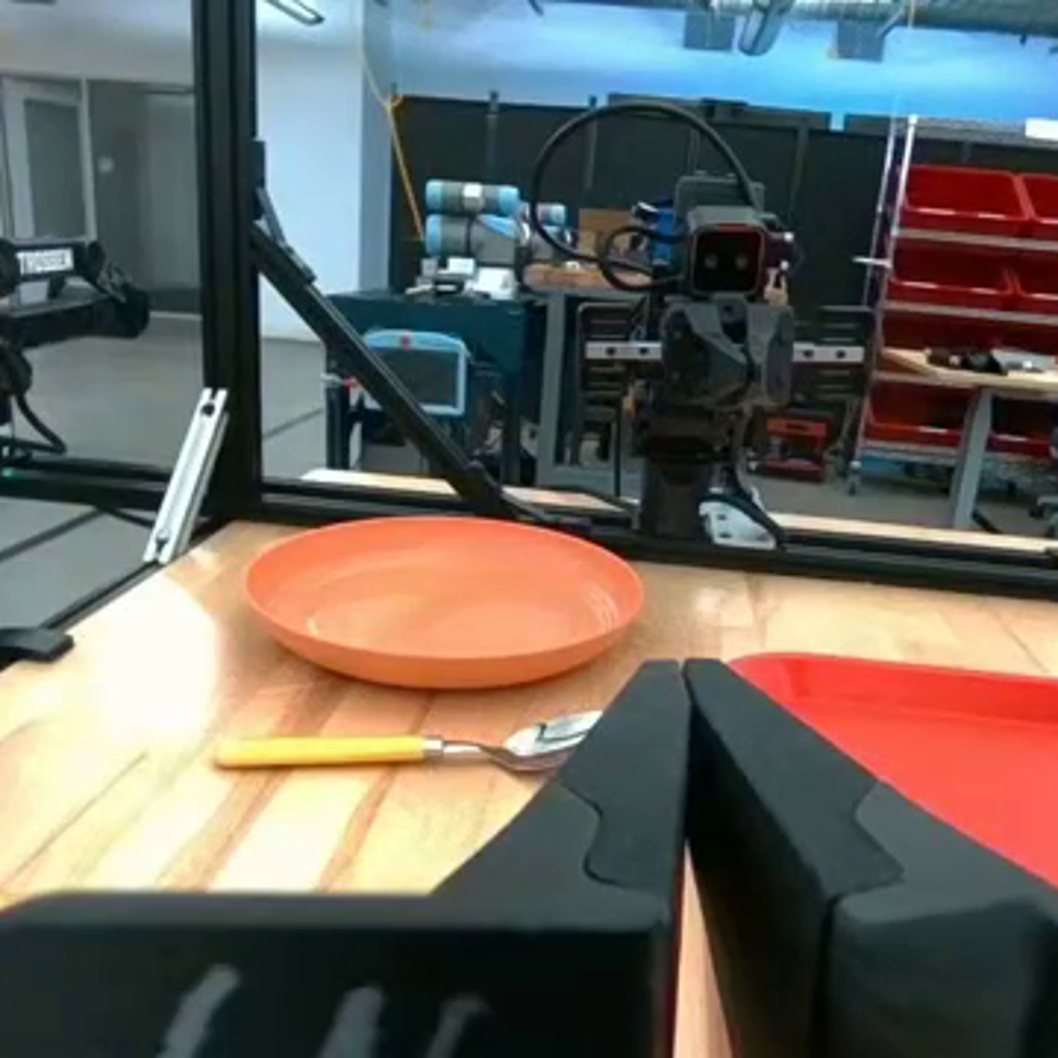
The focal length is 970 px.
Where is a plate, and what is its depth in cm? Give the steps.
Position in the image: (445, 603)
Edges: (254, 603), (642, 603)
Apparent size = 642 - 254 = 388 px
Actual size: about 23.5 cm
Distance from the camera = focal length * actual size / apparent size = 970 * 23.5 / 388 = 58.8 cm
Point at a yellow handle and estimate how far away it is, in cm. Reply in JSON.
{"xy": [407, 747], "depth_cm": 44.9}
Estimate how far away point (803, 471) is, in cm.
346.9
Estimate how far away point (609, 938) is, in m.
0.036
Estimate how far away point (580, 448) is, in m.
2.519
